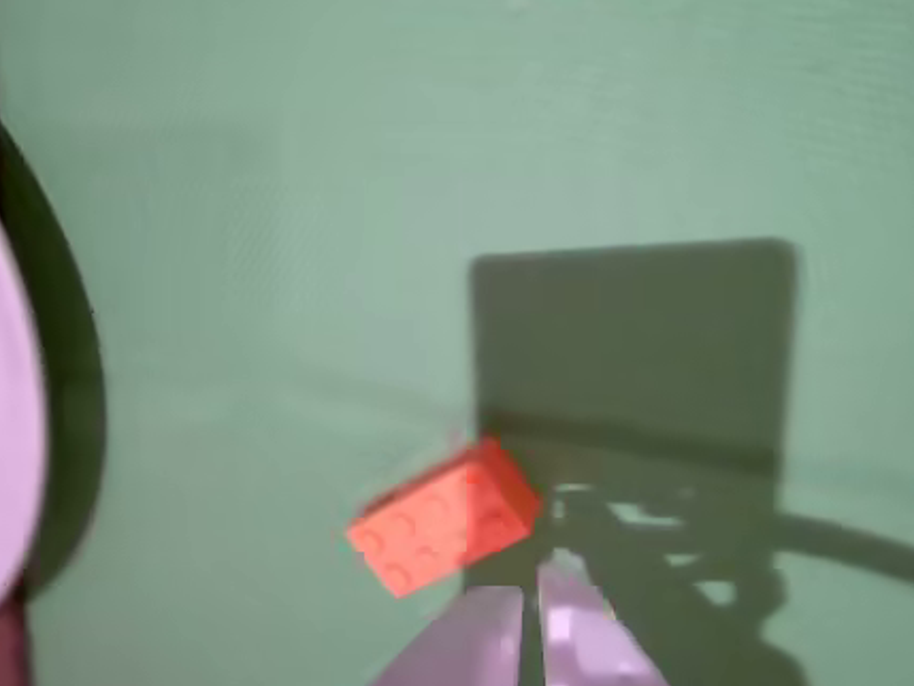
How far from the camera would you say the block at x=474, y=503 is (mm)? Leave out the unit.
141

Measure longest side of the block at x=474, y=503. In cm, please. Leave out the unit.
3.8

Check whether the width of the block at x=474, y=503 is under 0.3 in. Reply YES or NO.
NO

